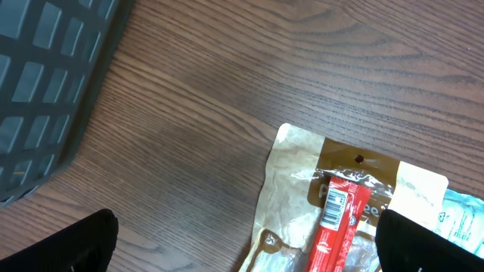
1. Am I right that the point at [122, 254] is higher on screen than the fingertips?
Nope
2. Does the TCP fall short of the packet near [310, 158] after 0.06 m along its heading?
Yep
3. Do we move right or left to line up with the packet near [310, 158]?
right
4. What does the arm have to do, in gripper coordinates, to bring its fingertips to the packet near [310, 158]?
0.065 m right, 0.049 m down, 0.130 m forward
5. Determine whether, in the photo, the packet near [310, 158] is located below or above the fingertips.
Above
